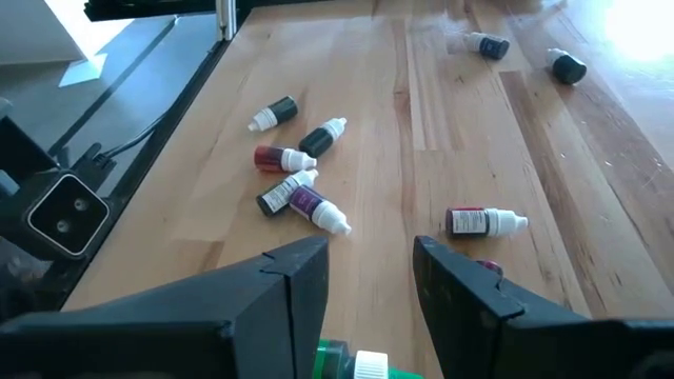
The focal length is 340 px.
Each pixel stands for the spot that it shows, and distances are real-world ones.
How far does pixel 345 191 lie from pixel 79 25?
2.75m

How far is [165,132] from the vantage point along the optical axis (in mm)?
330

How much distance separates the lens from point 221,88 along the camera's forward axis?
374mm

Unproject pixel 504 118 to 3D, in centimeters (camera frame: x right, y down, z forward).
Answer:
(13.9, -6.1, 29.2)

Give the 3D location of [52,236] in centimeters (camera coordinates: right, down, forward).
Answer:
(-18.3, 2.9, 21.3)

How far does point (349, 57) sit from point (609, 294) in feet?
1.06

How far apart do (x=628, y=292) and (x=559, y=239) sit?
42 millimetres

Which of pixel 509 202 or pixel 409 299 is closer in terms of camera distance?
pixel 409 299

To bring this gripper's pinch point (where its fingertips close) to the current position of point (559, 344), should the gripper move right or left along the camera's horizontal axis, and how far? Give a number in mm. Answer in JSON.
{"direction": "right", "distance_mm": 18}

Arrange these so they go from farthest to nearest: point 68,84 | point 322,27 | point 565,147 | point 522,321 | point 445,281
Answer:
point 68,84 > point 322,27 > point 565,147 > point 445,281 > point 522,321

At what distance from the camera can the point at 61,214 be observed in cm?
21.9

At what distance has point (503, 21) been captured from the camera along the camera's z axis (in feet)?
1.34

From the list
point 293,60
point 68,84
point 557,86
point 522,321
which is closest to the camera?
point 522,321

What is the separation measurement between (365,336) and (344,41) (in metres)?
0.35

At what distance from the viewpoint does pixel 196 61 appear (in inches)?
16.53

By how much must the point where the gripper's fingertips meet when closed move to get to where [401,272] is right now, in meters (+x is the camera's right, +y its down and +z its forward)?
(0.025, 0.032, 0.101)

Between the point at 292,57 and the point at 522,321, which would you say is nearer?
the point at 522,321

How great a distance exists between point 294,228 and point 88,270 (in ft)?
0.48

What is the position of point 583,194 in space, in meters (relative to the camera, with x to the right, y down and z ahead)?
(0.165, 0.003, 0.233)

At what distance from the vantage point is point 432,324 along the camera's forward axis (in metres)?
0.09

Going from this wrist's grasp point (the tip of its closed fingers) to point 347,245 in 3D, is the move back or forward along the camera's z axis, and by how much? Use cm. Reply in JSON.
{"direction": "forward", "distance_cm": 11.7}

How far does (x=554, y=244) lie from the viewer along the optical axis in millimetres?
210

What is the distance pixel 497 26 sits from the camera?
0.40 meters

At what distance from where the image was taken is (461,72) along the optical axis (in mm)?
345

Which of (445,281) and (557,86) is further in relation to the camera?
(557,86)

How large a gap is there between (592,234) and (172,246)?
278 mm

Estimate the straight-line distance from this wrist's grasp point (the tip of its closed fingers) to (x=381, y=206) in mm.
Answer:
136
